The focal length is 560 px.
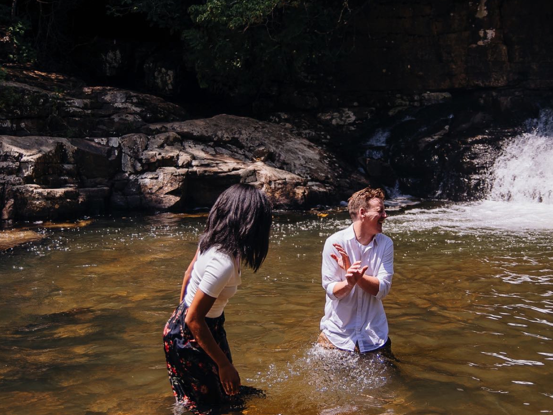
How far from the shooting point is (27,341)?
15.8 feet

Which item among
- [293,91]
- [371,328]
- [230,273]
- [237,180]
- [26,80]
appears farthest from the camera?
[293,91]

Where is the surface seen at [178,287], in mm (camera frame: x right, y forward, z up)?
(-1151, 6584, -941)

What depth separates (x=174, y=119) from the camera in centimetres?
1498

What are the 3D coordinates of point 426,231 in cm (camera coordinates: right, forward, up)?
(261, 962, -42)

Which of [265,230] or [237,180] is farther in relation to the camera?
[237,180]

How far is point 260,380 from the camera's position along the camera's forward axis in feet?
13.0

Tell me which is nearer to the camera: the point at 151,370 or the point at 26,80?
the point at 151,370

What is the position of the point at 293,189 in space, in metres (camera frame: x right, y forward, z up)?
(0.37, 12.35, 0.39)

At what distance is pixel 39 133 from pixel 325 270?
11173mm

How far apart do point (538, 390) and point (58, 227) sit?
351 inches

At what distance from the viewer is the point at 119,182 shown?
12.2 meters

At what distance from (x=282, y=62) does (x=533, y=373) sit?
1345 centimetres

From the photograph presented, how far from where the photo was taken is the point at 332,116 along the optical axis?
1712cm

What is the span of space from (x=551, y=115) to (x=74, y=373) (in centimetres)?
1426

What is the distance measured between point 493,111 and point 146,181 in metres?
9.95

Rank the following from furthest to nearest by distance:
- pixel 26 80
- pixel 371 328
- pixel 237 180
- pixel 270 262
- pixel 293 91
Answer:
pixel 293 91 > pixel 26 80 > pixel 237 180 > pixel 270 262 > pixel 371 328

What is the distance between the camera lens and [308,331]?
5.02m

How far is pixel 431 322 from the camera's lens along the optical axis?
5.18 metres

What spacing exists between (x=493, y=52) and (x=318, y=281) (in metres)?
12.0

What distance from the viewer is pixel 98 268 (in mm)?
7437

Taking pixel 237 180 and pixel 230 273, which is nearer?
pixel 230 273

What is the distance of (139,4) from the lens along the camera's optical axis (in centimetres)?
1588
